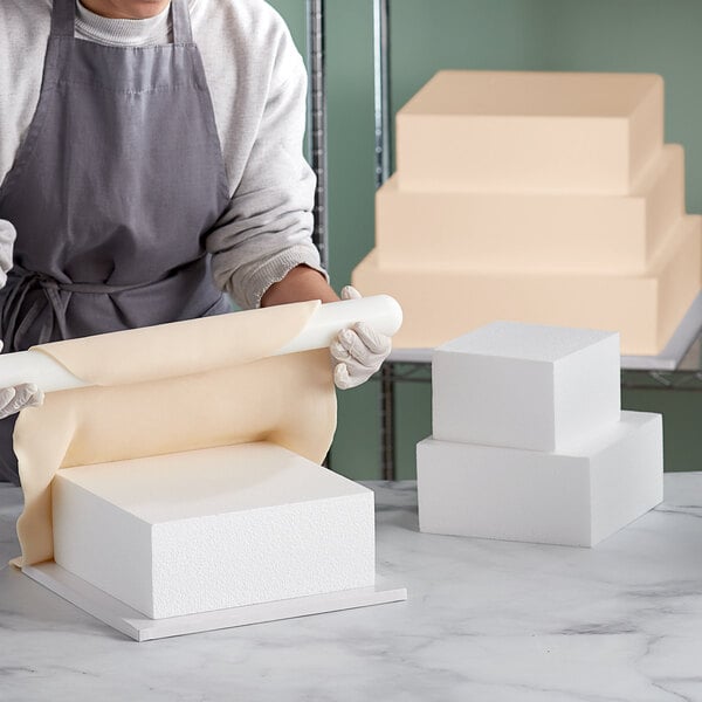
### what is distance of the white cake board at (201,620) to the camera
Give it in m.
2.31 metres.

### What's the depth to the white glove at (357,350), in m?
2.54 metres.

